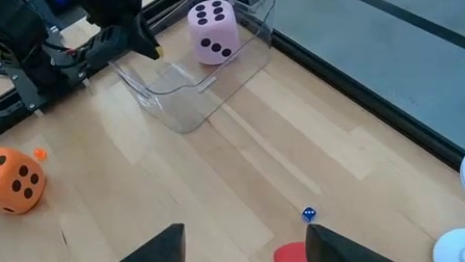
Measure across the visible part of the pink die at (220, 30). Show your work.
Actual size ≈ 7.9 cm
Endpoints: (191, 36), (237, 27)
Size in pixels = √((237 - 191)² + (36 - 27)²) = 47 px
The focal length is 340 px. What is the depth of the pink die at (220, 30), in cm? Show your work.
Distance = focal length × actual size / size in pixels = 340 × 7.9 / 47 = 57.1 cm
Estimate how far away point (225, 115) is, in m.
0.559
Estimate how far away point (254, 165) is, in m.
0.504
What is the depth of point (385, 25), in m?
1.785
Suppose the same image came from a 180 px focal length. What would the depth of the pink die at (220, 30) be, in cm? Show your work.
Distance = focal length × actual size / size in pixels = 180 × 7.9 / 47 = 30.3 cm
